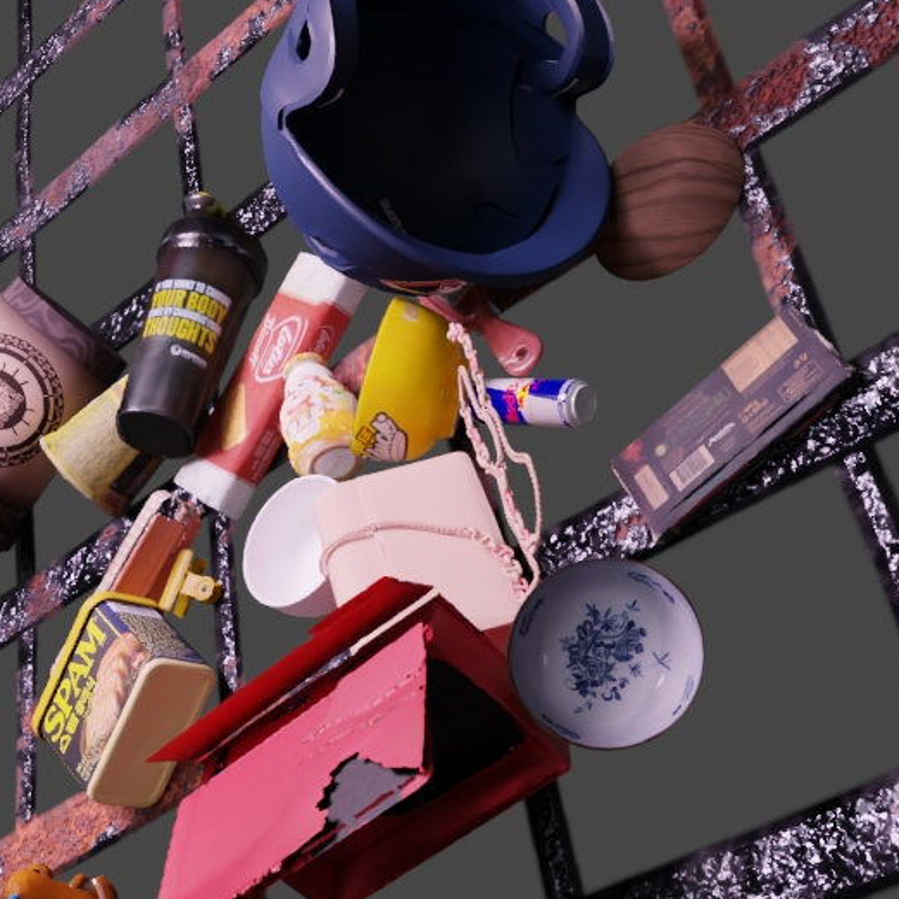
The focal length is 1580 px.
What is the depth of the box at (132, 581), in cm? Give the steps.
Edges: (168, 489), (59, 668)
Physical span ≈ 17.2 cm
Apparent span = √((168 - 59)² + (668 - 489)²) = 210 px
Distance from the camera = focal length × physical span / apparent span = 1580 × 17.2 / 210 = 129.4 cm
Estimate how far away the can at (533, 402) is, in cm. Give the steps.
Edges: (488, 399), (595, 401)
Physical span ≈ 7.3 cm
Apparent span = √((595 - 488)² + (401 - 399)²) = 107 px
Distance from the camera = focal length × physical span / apparent span = 1580 × 7.3 / 107 = 107.8 cm
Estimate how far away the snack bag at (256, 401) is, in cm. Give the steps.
Edges: (335, 270), (206, 507)
Physical span ≈ 22.1 cm
Apparent span = √((335 - 206)² + (507 - 270)²) = 270 px
Distance from the camera = focal length × physical span / apparent span = 1580 × 22.1 / 270 = 129.3 cm
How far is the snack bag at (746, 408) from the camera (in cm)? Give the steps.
Edges: (633, 503), (826, 339)
Physical span ≈ 15.6 cm
Apparent span = √((826 - 633)² + (503 - 339)²) = 253 px
Distance from the camera = focal length × physical span / apparent span = 1580 × 15.6 / 253 = 97.4 cm
